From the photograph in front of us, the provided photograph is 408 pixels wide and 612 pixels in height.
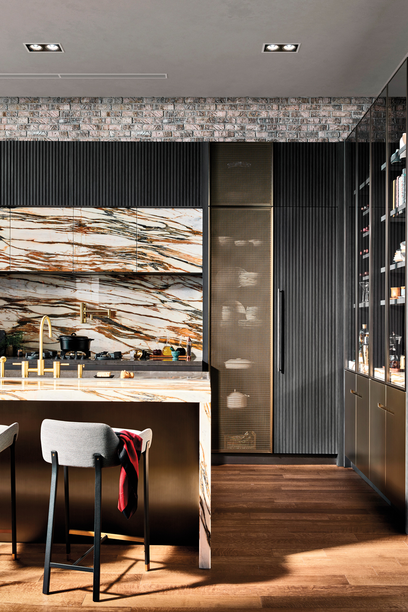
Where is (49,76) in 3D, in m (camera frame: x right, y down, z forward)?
(-1.38, -2.05, 4.02)

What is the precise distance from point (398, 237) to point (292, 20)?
68.2 inches

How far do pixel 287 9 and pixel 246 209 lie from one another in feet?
5.04

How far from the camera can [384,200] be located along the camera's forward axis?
3080mm

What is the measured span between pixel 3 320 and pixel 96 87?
246 centimetres

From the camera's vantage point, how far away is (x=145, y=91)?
4.30 m

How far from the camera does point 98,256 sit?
4184 millimetres

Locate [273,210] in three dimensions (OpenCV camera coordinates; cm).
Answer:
(63, -86, 408)

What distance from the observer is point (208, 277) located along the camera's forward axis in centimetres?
407

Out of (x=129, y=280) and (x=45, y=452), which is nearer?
(x=45, y=452)

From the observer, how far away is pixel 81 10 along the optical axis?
310 cm

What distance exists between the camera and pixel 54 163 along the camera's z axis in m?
4.20

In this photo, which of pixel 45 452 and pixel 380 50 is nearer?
pixel 45 452

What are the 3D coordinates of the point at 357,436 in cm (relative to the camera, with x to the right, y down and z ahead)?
(122, 104, 357)

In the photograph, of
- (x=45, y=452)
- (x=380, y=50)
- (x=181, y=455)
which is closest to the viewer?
(x=45, y=452)

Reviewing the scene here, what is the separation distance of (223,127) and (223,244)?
1223mm

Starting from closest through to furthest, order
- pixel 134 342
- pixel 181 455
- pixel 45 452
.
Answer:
pixel 45 452
pixel 181 455
pixel 134 342

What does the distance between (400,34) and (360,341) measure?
234cm

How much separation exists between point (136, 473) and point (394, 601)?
1313mm

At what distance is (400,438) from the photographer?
8.86 ft

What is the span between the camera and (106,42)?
137 inches

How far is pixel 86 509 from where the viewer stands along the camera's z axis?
2523 mm

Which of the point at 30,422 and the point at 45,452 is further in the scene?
the point at 30,422
